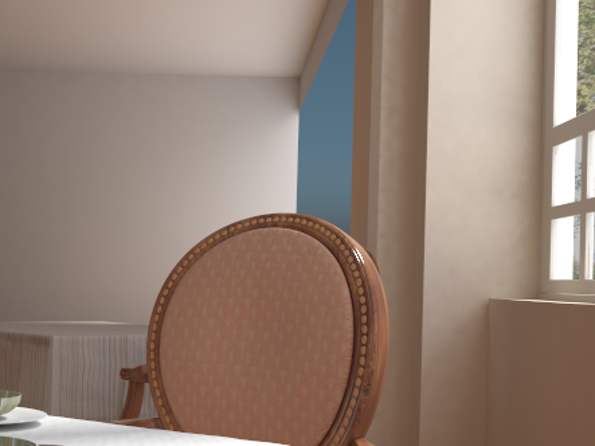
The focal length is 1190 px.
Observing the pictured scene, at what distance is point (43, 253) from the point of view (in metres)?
18.1

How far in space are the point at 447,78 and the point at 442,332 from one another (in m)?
0.78

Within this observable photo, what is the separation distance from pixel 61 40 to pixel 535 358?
13.5m

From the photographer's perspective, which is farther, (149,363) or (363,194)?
(363,194)

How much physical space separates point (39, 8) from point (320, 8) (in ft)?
10.9

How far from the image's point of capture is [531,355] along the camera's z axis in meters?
3.21

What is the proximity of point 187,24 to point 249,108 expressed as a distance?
3.71 meters

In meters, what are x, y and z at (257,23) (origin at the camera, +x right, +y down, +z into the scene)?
(-0.50, -2.44, 14.68)

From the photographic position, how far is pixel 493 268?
3.74 meters

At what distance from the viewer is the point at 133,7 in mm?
13870

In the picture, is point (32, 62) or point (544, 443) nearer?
point (544, 443)

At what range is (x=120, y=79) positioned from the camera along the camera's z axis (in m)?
18.3

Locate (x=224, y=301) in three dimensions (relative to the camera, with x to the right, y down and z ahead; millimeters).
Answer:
(-106, 115, 1740)

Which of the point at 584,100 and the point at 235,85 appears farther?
the point at 235,85

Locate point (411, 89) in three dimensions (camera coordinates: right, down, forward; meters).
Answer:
(0.37, -0.43, 3.94)

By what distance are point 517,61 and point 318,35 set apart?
11095 mm

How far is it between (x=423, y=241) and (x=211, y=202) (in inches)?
576

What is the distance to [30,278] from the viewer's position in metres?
18.0

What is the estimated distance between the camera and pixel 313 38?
51.0ft

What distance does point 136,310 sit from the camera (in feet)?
59.5

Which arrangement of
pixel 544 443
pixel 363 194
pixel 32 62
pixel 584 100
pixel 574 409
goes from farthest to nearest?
pixel 32 62 → pixel 363 194 → pixel 584 100 → pixel 544 443 → pixel 574 409

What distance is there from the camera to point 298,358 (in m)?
1.66

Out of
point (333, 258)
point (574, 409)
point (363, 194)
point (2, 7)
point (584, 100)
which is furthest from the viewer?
point (2, 7)
